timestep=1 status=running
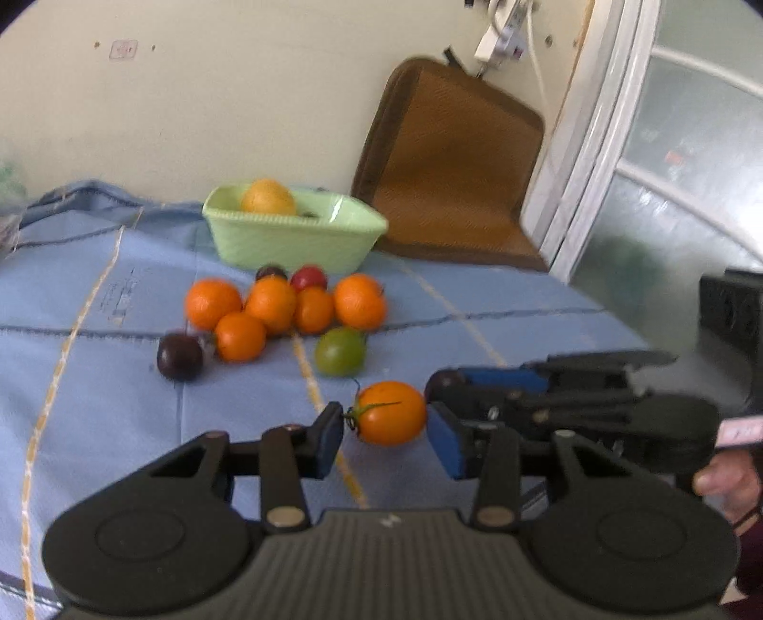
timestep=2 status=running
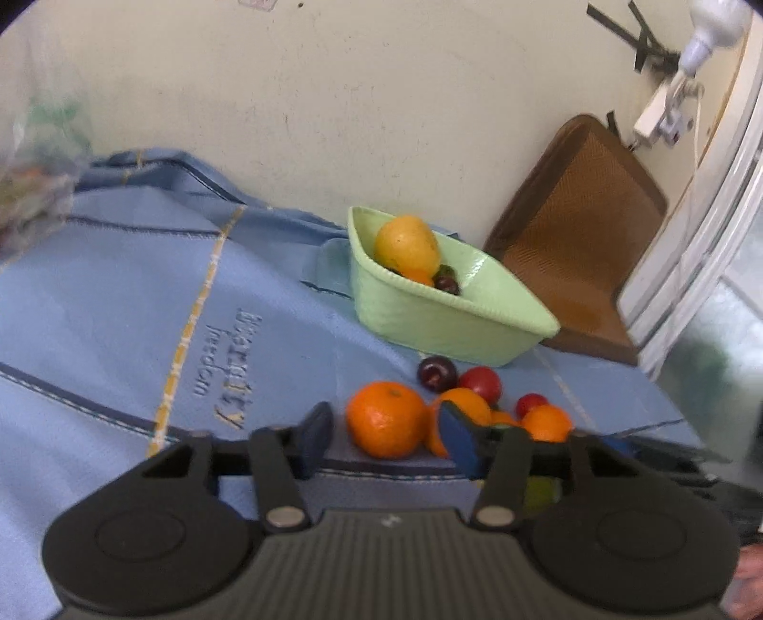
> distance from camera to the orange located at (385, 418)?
15.3cm
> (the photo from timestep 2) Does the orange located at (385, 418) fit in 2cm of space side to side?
No
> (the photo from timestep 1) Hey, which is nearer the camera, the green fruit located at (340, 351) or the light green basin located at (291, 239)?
The green fruit
